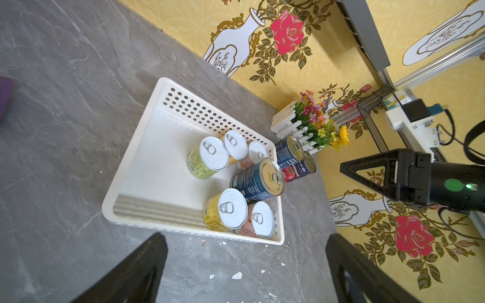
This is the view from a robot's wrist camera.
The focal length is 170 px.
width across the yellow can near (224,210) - 0.09 meters
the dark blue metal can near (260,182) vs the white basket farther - The dark blue metal can
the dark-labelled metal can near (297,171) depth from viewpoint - 0.56 meters
